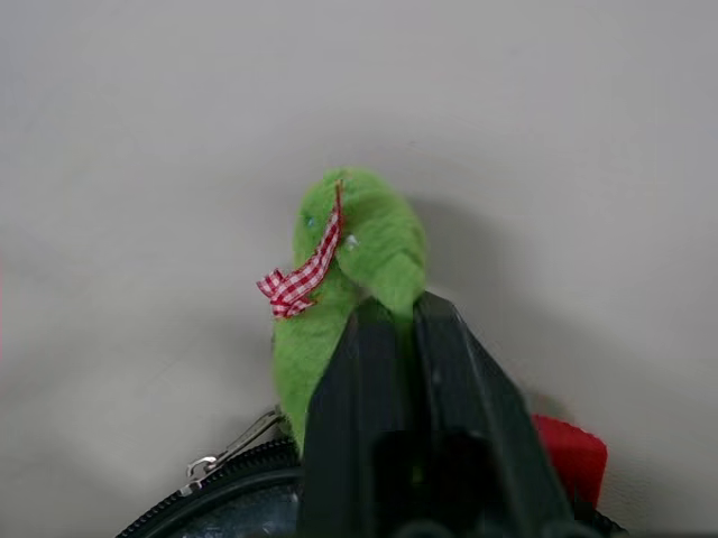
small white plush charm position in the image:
Not found.
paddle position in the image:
Not found.
